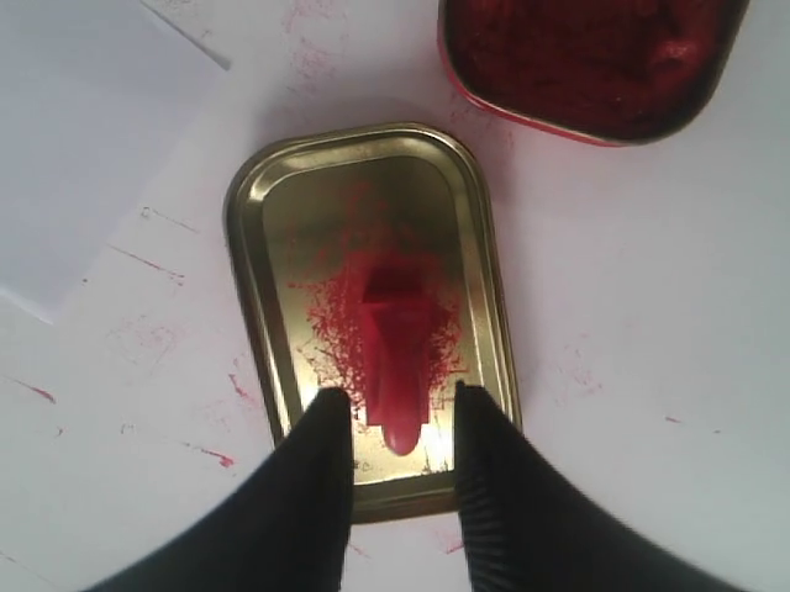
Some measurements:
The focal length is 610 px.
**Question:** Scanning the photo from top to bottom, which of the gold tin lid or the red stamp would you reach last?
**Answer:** the red stamp

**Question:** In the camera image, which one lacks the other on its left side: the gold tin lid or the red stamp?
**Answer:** the gold tin lid

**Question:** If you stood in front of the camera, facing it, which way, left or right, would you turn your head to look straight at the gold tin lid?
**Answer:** right

